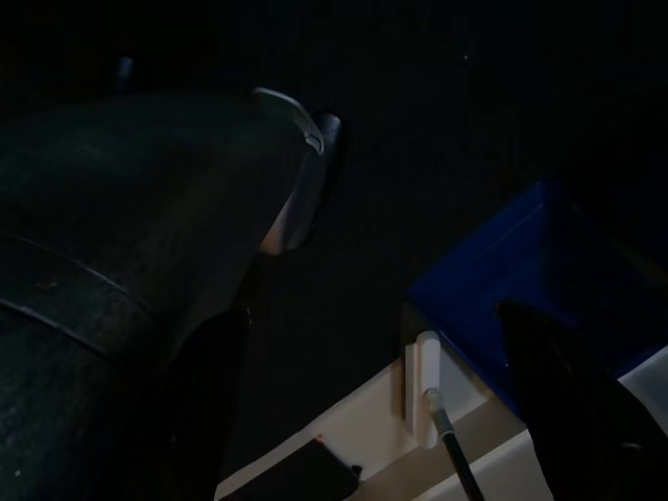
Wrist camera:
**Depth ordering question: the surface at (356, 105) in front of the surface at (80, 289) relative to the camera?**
No.

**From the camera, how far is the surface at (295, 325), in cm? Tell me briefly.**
It's about 77.2 cm away.

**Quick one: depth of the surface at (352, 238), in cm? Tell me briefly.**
70.7 cm.

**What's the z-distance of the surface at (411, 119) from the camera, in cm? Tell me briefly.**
The depth is 63.3 cm.

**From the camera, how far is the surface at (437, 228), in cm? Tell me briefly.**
Somewhere near 69.5 cm.

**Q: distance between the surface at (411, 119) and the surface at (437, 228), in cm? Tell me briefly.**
roughly 18.0 cm

